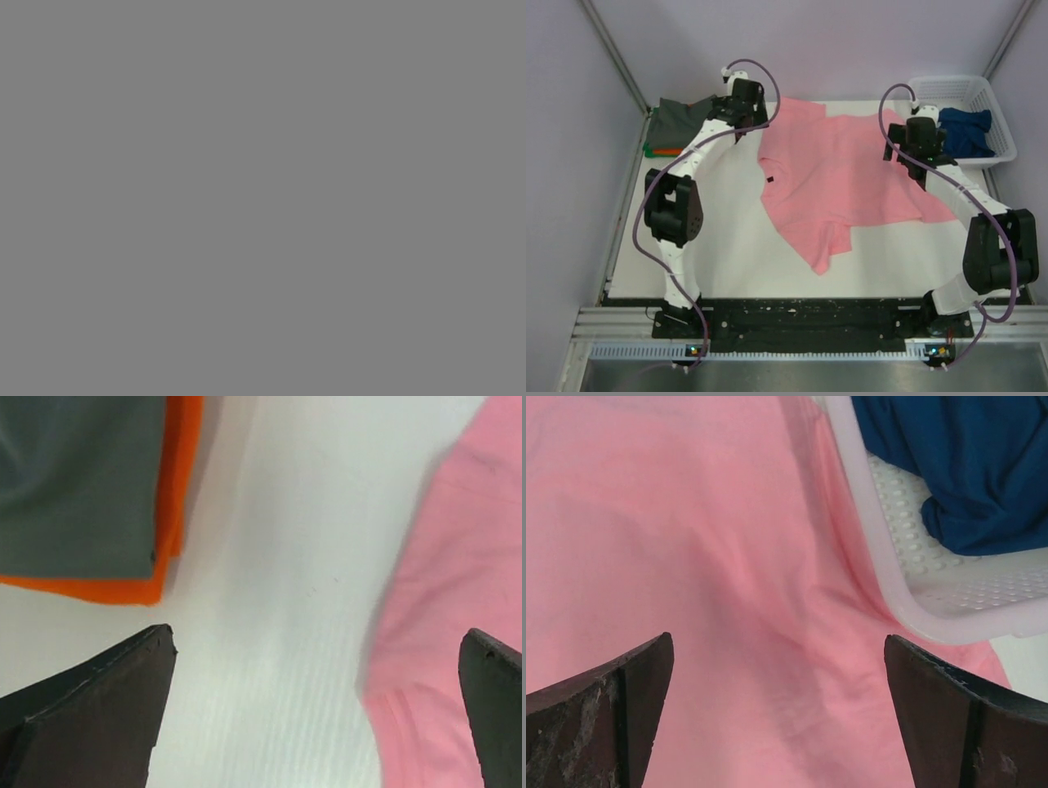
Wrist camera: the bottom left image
Q1. After a 6.8cm push forward along its pointing axis, is the end effector still shy of the orange t-shirt seen at column 186, row 428? Reply YES or NO.
A1. YES

Q2. pointing line of jaws within 4cm of the orange t-shirt seen at column 186, row 428
Reply YES or NO.
A2. NO

